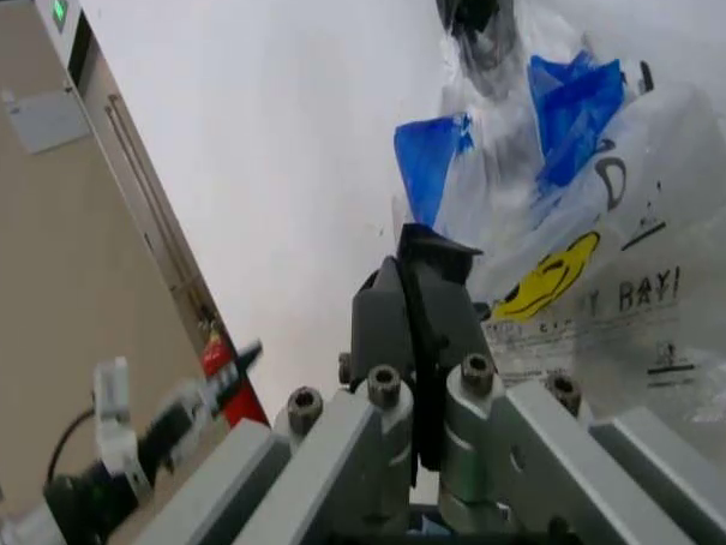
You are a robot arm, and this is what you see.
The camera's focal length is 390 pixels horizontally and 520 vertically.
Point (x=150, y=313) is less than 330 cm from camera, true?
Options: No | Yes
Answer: Yes
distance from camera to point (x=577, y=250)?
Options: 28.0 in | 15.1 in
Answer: 15.1 in
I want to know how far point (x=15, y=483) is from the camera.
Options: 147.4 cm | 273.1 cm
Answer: 147.4 cm
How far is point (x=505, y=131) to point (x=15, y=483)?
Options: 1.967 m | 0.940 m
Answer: 1.967 m
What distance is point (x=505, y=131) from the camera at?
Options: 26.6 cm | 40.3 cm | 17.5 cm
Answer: 40.3 cm
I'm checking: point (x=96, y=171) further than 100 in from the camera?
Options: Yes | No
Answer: No
